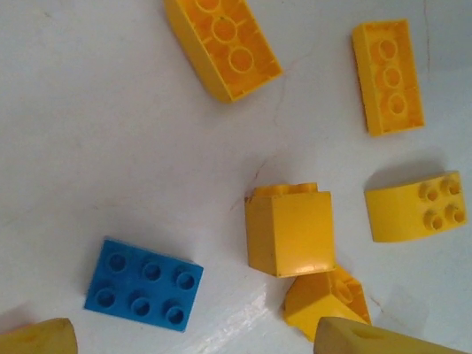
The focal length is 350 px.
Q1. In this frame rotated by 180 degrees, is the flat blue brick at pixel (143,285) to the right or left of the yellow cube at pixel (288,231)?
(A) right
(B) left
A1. (A) right

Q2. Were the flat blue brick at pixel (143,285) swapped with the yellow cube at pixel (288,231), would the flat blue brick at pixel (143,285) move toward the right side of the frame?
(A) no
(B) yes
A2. (B) yes

